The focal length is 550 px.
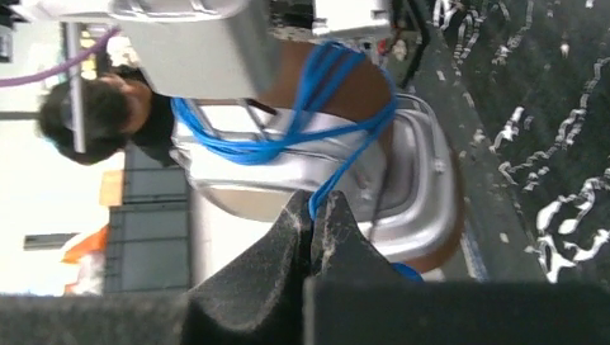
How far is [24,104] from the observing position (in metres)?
2.985

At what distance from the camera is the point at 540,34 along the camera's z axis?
1.033 feet

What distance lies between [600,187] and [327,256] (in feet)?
0.768

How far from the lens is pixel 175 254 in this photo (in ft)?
7.887

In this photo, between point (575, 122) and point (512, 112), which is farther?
point (512, 112)

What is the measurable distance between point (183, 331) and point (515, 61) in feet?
1.140

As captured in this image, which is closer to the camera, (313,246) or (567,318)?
(567,318)

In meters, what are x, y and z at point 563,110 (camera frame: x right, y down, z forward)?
(0.146, -0.035, 0.299)

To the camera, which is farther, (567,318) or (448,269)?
(448,269)

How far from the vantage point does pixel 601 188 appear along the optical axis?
0.273 m

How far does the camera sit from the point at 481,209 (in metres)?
0.393

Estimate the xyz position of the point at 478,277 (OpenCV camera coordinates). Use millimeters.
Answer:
(127, 76, 399)

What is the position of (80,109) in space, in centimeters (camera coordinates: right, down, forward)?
(-41.5, -11.8, 104.6)

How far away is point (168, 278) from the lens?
235.0 cm

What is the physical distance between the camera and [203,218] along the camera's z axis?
8.206ft

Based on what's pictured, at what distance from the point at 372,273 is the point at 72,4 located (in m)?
0.452

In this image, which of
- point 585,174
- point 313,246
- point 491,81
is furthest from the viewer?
point 491,81

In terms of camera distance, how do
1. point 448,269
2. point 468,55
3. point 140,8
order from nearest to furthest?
point 140,8
point 468,55
point 448,269

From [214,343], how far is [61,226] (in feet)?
9.254

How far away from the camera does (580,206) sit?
0.290 metres

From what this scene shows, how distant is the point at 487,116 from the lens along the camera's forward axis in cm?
37.9

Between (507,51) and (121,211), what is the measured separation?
7.720ft

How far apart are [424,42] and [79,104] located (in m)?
0.779
